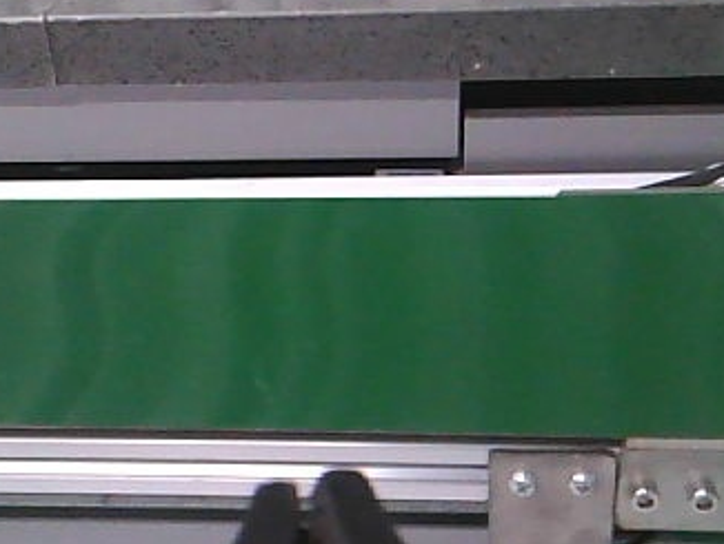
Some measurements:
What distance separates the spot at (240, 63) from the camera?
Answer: 58.3 cm
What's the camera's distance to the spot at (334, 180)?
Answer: 61.9 cm
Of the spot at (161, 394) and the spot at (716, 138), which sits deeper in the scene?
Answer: The spot at (716, 138)
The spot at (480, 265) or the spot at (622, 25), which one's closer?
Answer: The spot at (480, 265)
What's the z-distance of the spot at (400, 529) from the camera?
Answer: 36.5 cm
